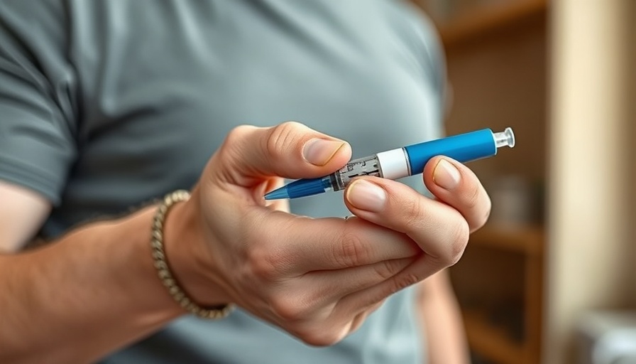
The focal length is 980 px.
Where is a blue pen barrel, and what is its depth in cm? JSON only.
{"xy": [453, 148], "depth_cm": 49.2}
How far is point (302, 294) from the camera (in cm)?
51.1
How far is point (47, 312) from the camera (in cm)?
58.8
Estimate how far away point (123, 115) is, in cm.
66.4
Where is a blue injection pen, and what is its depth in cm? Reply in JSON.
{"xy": [401, 162], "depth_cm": 49.4}
